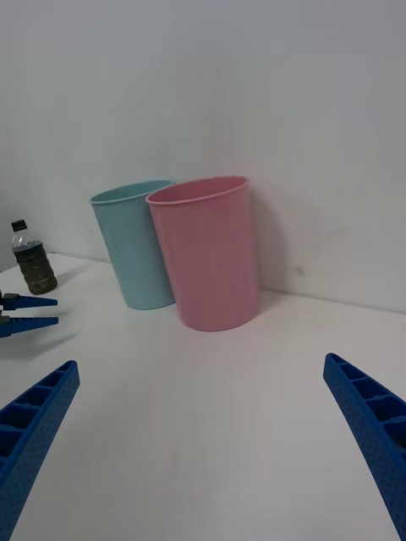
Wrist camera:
pixel of the bottle: (x=35, y=261)
the point at (x=386, y=287) observed depth (centimeters): 49.8
true distance the point at (x=159, y=199) to the point at (x=209, y=2) (centimeters): 29.0
